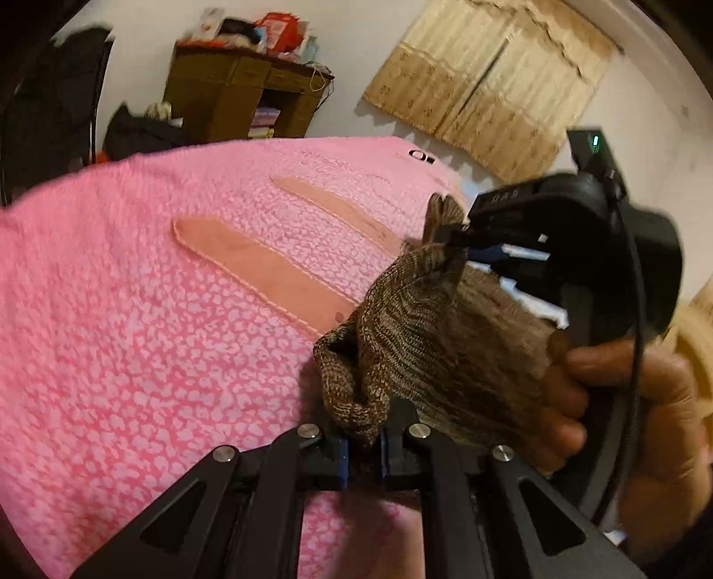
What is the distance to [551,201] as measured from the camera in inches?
3.45

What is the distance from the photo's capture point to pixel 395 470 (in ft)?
0.221

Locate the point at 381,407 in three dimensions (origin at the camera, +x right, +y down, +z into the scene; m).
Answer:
(0.008, 0.035, 0.089)

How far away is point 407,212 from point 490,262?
5.66 inches

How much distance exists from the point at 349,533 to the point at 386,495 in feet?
0.086

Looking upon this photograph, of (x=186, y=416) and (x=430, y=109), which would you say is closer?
(x=186, y=416)

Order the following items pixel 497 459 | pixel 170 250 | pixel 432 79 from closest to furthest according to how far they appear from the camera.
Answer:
pixel 497 459, pixel 170 250, pixel 432 79

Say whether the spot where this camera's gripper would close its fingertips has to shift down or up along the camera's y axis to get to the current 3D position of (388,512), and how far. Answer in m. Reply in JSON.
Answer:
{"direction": "down", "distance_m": 0.058}

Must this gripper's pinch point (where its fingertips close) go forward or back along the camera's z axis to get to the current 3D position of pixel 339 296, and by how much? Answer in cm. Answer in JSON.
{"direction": "forward", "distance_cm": 3.3}

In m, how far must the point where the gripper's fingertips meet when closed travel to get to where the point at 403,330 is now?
0.036

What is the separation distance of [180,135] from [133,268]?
1.506 metres

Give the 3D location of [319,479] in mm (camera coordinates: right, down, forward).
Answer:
(-11, 50, 68)

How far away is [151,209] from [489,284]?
303 mm

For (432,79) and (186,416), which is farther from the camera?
(432,79)

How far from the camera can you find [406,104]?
62.76 inches

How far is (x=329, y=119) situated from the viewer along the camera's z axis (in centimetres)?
187.3

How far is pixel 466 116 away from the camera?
1508mm

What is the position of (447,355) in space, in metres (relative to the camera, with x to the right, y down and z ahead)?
(0.051, 0.028, 0.151)

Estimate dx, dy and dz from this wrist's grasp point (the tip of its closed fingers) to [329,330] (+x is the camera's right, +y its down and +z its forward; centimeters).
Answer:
(-1.5, -2.2, 1.4)

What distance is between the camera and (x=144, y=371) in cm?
8.4

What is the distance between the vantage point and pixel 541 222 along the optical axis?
0.100 m

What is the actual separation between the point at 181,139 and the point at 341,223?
1458 mm

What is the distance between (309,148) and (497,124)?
74.65 inches

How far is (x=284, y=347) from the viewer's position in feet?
0.418

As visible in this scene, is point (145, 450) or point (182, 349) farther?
point (182, 349)

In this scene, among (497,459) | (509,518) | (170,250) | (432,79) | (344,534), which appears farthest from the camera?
(432,79)

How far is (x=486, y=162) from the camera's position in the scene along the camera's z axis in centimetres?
167.0
